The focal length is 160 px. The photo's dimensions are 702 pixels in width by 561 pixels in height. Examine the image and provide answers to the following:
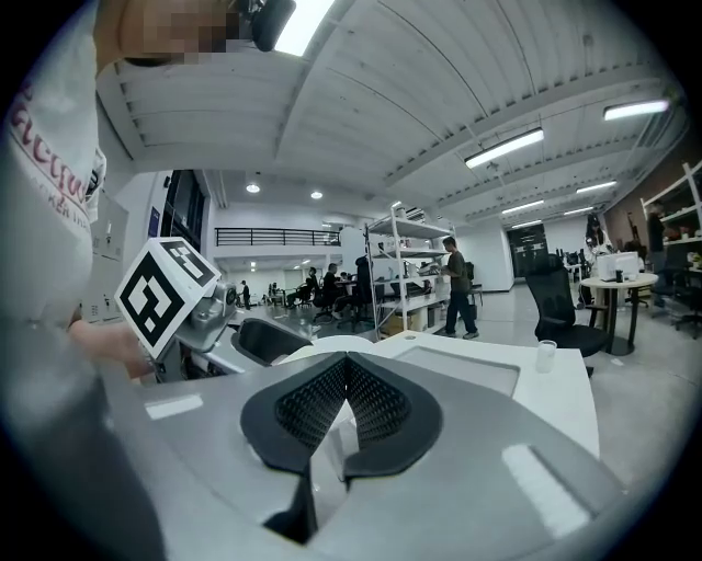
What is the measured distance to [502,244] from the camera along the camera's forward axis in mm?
4241

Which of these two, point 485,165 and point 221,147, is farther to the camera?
point 485,165

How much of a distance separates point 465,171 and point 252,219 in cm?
715.1

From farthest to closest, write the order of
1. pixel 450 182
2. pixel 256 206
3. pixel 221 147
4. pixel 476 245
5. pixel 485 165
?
pixel 256 206 > pixel 476 245 > pixel 450 182 > pixel 485 165 > pixel 221 147

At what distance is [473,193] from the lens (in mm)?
2841

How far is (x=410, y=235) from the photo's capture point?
273.0 cm

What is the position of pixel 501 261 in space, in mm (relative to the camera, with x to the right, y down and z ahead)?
(4902, -531, 4310)

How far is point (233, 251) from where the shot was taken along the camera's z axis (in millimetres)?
5630

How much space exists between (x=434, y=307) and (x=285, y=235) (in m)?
6.10

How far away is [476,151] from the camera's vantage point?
5.735ft

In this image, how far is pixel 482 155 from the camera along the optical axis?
1420 millimetres

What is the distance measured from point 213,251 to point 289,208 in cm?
354.5

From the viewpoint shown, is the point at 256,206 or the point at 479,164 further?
the point at 256,206

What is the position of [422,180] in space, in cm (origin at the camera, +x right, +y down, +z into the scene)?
(131.0, -179.5, 265.9)

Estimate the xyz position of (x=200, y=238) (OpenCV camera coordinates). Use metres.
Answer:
(-5.051, -1.313, 4.319)

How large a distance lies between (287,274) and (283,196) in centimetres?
325.2

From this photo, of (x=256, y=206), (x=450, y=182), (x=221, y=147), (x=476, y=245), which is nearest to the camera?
(x=221, y=147)

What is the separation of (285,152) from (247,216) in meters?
5.73

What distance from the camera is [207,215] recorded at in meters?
4.47

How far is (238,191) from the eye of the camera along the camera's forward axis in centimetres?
515.2

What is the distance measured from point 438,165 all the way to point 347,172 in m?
1.50

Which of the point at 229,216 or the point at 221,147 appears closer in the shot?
the point at 221,147

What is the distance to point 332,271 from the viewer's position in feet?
11.26
